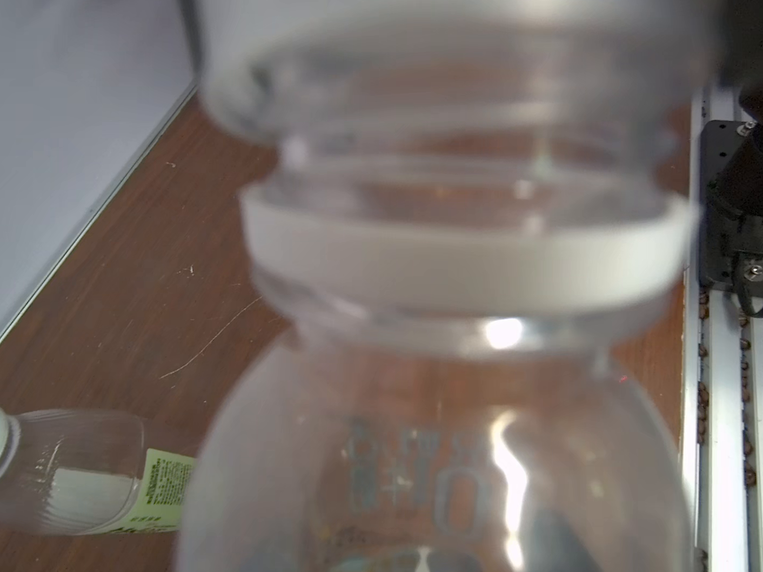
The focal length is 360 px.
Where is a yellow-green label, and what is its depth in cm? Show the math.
Position in the image: (153, 515)
Endpoints: (133, 532), (154, 449)
Size in pixels = √((154 − 133)² + (532 − 449)²) = 86 px
Real size ≈ 5.3 cm
Depth = focal length × real size / size in pixels = 360 × 5.3 / 86 = 22.2 cm
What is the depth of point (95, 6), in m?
0.456
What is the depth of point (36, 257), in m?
0.464
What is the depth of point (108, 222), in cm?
48.4
